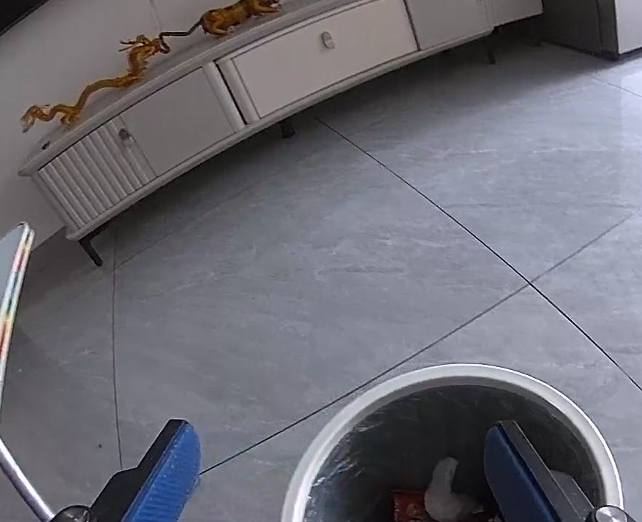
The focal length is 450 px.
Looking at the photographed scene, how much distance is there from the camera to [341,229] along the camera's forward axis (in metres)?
0.999

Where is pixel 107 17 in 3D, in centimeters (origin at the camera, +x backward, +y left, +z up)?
(-117.8, 68.8, 80.1)

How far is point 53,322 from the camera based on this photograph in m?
1.168

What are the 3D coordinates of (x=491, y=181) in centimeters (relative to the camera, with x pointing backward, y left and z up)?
(-95.9, -38.1, 18.6)

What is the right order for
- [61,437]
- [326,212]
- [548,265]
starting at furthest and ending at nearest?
1. [326,212]
2. [61,437]
3. [548,265]

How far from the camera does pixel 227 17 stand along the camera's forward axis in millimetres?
1221

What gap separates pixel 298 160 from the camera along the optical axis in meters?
1.315

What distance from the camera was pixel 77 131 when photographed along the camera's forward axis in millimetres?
1095

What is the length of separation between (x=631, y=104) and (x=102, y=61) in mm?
1635

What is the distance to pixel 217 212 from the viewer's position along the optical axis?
125.6 cm

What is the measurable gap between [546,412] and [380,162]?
0.932 m

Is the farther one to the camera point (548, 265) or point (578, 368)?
point (548, 265)

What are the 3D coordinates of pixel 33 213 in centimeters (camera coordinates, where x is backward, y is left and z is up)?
(-141.2, 105.9, 20.1)

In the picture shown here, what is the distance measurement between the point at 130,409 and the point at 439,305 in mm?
631

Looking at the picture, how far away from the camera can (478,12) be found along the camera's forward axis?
1318 mm

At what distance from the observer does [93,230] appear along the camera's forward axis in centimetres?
127.7

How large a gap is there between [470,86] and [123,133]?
1.079m

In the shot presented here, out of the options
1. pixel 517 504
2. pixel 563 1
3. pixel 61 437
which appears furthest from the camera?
pixel 563 1

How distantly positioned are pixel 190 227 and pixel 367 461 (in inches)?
39.39

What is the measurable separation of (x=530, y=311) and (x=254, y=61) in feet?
3.249

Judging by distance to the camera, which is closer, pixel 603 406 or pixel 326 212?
pixel 603 406

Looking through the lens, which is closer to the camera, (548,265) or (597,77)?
(548,265)

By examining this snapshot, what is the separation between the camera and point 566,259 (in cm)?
72.8
